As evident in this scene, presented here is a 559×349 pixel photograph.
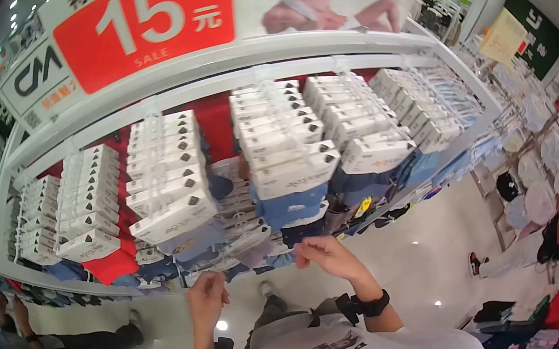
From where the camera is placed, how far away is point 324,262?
34.7 cm

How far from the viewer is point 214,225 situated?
13.68 inches

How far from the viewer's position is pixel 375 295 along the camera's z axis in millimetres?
331

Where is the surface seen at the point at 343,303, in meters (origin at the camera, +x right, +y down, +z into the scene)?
(0.122, 0.251, 0.365)

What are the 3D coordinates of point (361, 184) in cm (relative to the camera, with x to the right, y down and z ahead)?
(14.4, 1.7, 37.2)

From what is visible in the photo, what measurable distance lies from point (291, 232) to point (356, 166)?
12.50 inches

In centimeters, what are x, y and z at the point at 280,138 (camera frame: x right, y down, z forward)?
(0.1, -5.3, 32.2)

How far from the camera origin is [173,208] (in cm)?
25.9

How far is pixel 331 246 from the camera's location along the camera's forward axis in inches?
14.38

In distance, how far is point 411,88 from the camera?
404 mm

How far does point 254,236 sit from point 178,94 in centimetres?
34.6

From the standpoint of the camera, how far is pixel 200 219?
1.010 feet

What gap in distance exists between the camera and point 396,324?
0.309 metres

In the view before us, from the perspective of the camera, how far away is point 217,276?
0.386 m

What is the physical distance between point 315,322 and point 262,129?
0.468 metres

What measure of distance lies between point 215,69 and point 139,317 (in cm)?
169.4
